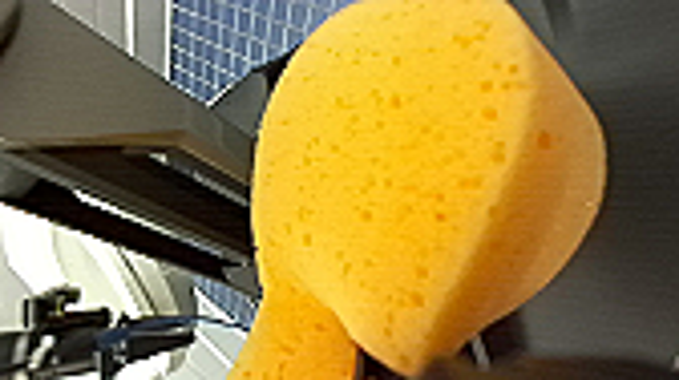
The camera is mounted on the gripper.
If I'm looking through this camera, how far away is the point at [216, 305]? Use inches. Just the number.
50.4

How much more remote from the camera is the point at [216, 82] than the point at [628, 123]? Use inches. Just the number.
27.7

Which is the far one, the point at [204, 293] or the point at [232, 58]?
point at [204, 293]

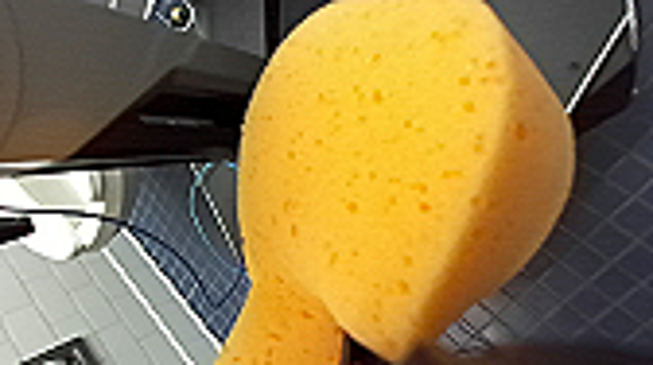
If I'm looking through this camera, how far away is the point at [176, 203]? Use inches. Just the number.
43.1

How much more remote from the camera is the point at [64, 246] than the point at [639, 188]? Use inches. Just the number.
3.4

Which is the far one, the point at [227, 281] or the point at [612, 328]?
point at [227, 281]

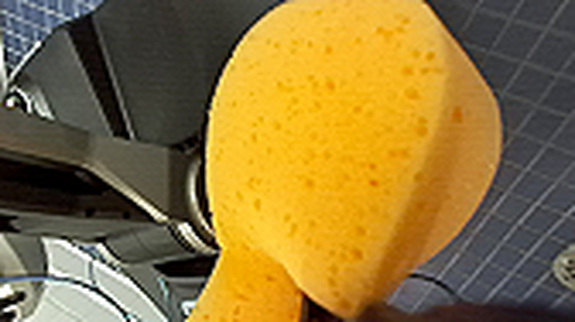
If I'm looking through this camera, how far away is the point at [508, 268]? Use inches. Just the number.
24.0

How much more remote from the camera is the point at [155, 289] than the point at [73, 46]? Use inches. Just the number.
2.9

Which is the far one, the point at [487, 268] or the point at [539, 70]?
point at [487, 268]

